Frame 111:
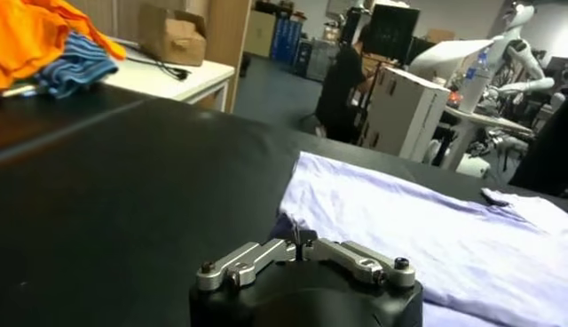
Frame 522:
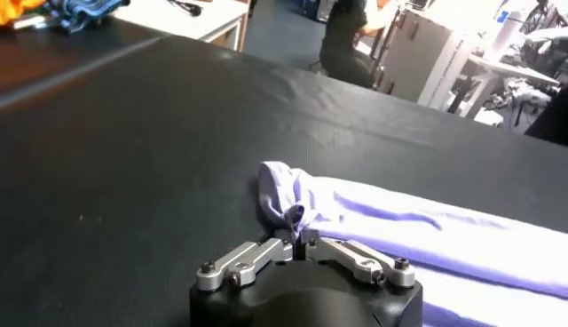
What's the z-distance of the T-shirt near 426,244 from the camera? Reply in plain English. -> As far as I can tell, the T-shirt near 426,244 is 0.26 m from the camera.
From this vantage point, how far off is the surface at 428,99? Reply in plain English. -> In this image, the depth of the surface at 428,99 is roughly 1.30 m.
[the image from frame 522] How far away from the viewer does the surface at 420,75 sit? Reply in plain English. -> The surface at 420,75 lies at roughly 1.33 m from the camera.
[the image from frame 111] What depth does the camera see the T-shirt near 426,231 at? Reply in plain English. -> The T-shirt near 426,231 lies at roughly 0.34 m from the camera.
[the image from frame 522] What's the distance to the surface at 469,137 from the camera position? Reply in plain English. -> The surface at 469,137 has a depth from the camera of 0.48 m.
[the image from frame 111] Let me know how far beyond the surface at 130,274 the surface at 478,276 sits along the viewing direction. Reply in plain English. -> The range offset of the surface at 478,276 beyond the surface at 130,274 is 0.06 m.
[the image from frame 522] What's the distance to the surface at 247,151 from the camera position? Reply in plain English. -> The camera's distance to the surface at 247,151 comes out to 0.37 m.
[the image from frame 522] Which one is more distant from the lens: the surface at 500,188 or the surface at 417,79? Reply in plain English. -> Of the surface at 500,188 and the surface at 417,79, the more remote from the camera is the surface at 417,79.
